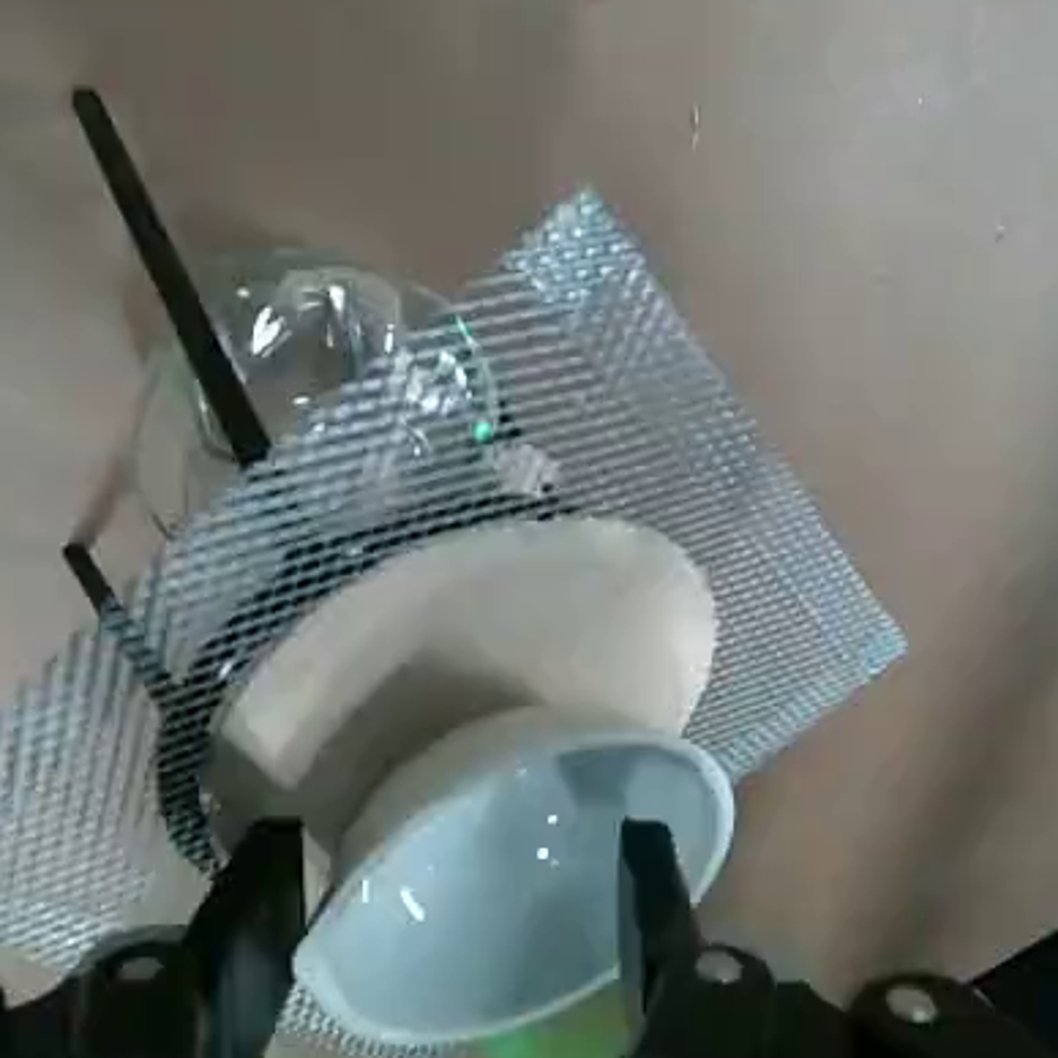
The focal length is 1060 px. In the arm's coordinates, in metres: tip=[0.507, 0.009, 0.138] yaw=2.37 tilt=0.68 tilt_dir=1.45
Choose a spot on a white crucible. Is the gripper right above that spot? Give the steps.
White crucible: at (459, 873)
Where the gripper would land: (464, 868)
Gap right in the picture: about -0.003 m
Gap up in the picture: about 0.009 m
Picture right, in the arm's axes = (cos(yaw), sin(yaw)) = (cos(2.37), sin(2.37)) = (-0.717, 0.697)
Picture up, in the arm's axes = (-sin(yaw), cos(yaw)) = (-0.697, -0.717)
Move = gap right * picture right + gap up * picture up = -0.003 * (-0.717, 0.697) + 0.009 * (-0.697, -0.717) = (-0.004, -0.009) m
Target = tip + move = (0.507, 0.009) + (-0.004, -0.009) = (0.503, 0.000) m
Length of the move = sqrt((-0.004)^2 + (-0.009)^2) = 0.010 m
Lined up (within 0.02 m)? 0.010 < 0.02, so yes
